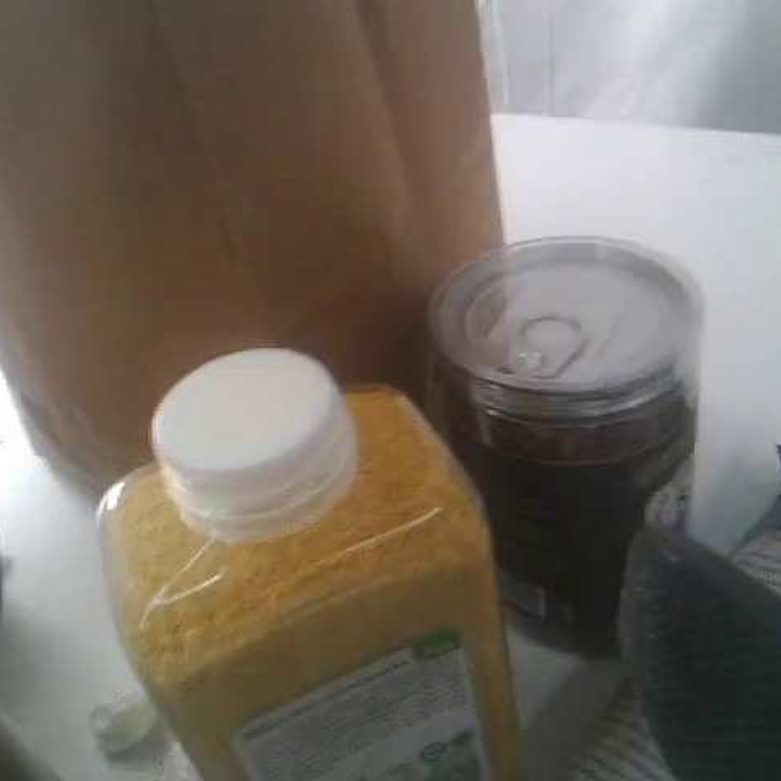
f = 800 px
**Sighting down the gripper, is the can near (x=568, y=337) within 3.9 centimeters of that line?**
No

**How far past the fingertips, in the pointing direction, is the yellow bottle near (x=300, y=560)?**
3.9 centimeters

**How much further along its pointing direction must the tool tip go to reach the level of the can near (x=568, y=337)?**
11.2 centimeters

